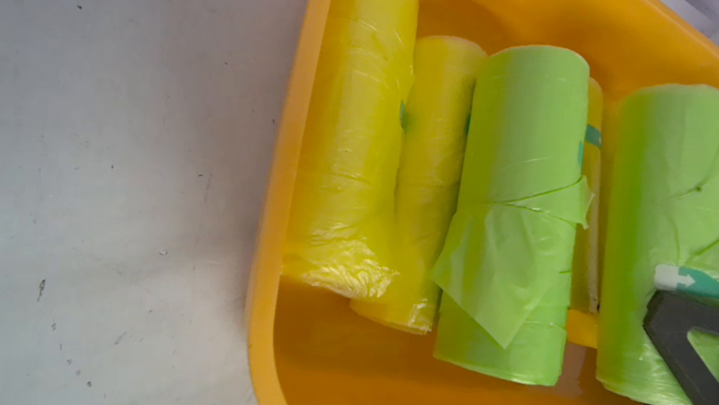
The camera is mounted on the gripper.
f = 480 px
Question: Can I get the width of the green roll located at 505,263 in cm? Reply in plain English.
Answer: The breadth of the green roll located at 505,263 is about 5.2 centimetres.

Question: In the real world, how long is the green roll located at 505,263 in cm? Reply in plain English.
Answer: In real life, the green roll located at 505,263 is about 12.5 centimetres long.

Question: Please compute the straight-line distance between the green roll located at 505,263 and the yellow roll located at 448,59. Measure in cm. Reply in plain English.
Answer: distance from the green roll located at 505,263 to the yellow roll located at 448,59 is roughly 9.9 centimetres

Question: Which of these two is further from the camera: the yellow roll located at 448,59, the green roll located at 505,263? Reply in plain English.
Answer: Between the yellow roll located at 448,59 and the green roll located at 505,263, the object deeper in the scene is the yellow roll.

